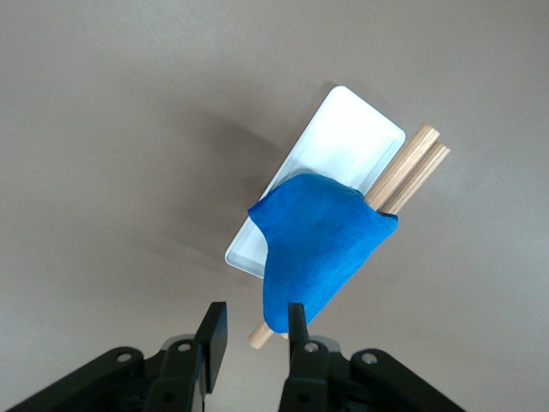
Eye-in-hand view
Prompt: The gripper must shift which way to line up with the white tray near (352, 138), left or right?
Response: right

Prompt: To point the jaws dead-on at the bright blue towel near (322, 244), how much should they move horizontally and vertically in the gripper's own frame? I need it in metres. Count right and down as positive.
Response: (+0.047, -0.024)

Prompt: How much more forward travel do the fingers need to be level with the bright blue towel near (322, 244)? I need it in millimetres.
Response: 113

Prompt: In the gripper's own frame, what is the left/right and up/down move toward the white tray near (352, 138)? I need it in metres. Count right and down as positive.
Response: (+0.093, -0.123)

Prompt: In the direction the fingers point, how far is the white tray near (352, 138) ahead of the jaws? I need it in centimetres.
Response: 21.8

